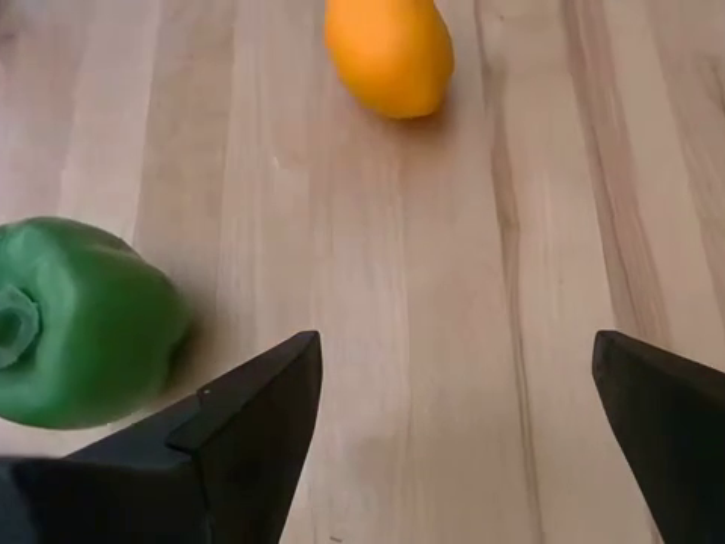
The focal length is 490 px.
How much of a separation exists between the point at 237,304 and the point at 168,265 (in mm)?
44

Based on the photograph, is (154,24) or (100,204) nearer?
(100,204)

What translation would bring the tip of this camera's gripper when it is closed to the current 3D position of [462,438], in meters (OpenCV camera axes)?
(0.022, 0.052, 0.099)

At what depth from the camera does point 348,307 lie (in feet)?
0.767

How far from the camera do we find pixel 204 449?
63 mm

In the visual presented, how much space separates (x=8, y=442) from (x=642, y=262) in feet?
1.013

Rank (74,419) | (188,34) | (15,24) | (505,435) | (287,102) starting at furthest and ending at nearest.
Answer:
(15,24) → (188,34) → (287,102) → (505,435) → (74,419)

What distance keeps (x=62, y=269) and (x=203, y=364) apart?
8.0 centimetres

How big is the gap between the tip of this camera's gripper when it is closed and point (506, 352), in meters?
0.116

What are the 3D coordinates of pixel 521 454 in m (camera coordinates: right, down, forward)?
(0.068, 0.077, 0.200)

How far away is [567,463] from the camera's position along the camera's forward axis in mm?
196

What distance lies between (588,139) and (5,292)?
25.3 cm

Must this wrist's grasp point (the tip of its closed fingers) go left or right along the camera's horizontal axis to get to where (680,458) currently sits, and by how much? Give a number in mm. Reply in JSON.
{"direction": "right", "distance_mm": 29}

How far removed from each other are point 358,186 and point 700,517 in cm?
20.7

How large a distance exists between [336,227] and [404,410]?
3.72 inches

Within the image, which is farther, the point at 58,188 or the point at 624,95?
the point at 58,188

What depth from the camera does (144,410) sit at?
237 mm

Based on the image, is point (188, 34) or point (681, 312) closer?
point (681, 312)

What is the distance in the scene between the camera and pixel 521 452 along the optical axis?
201mm

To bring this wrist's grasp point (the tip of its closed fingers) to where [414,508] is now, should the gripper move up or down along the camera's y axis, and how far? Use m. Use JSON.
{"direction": "down", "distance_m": 0.079}

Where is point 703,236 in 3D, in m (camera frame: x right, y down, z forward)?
(0.159, -0.017, 0.212)

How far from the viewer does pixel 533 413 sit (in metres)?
0.204

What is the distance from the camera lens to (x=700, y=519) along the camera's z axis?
0.068m

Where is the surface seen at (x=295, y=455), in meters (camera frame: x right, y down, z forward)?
(-0.012, 0.034, 0.092)

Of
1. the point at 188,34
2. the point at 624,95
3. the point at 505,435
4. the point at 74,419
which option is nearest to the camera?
the point at 74,419

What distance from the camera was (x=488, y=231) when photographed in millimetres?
232

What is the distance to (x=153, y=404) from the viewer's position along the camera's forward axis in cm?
23.7
